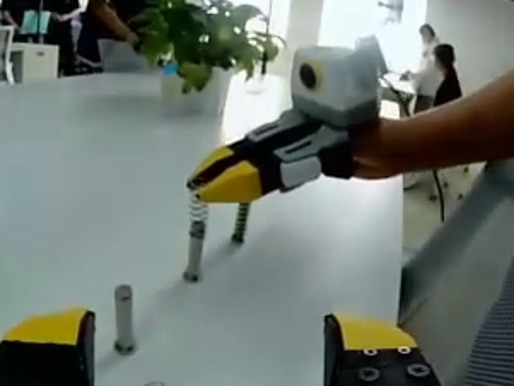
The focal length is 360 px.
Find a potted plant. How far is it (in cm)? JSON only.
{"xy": [188, 33], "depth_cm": 83.9}
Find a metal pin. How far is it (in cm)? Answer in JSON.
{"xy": [125, 296], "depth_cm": 20.7}
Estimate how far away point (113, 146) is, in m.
0.640
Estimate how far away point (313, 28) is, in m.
5.064
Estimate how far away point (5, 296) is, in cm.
24.4
